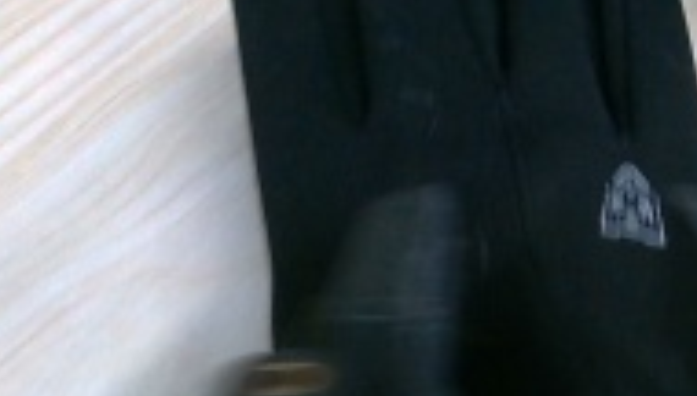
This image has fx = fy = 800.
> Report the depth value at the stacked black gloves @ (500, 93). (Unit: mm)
Maybe 176 mm.
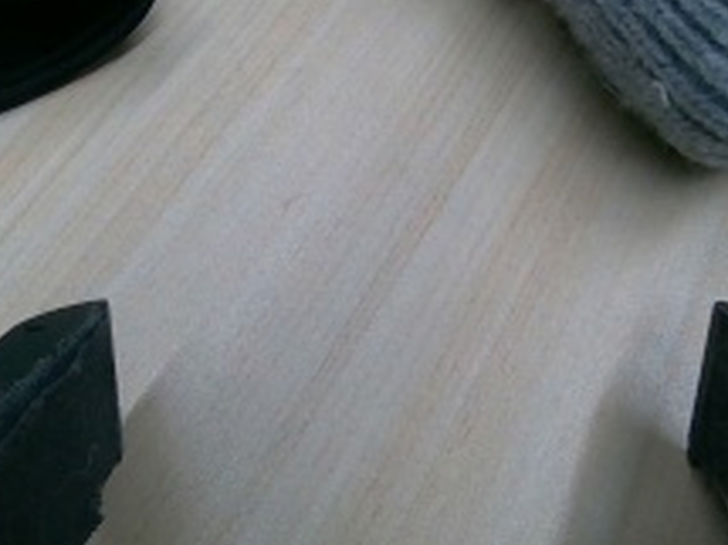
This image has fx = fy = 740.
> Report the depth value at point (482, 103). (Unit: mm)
Maybe 135 mm.
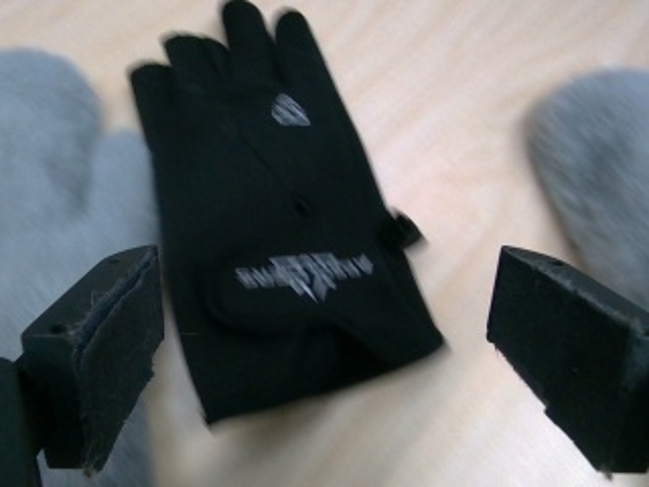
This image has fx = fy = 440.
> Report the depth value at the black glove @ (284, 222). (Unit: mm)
Maybe 169 mm.
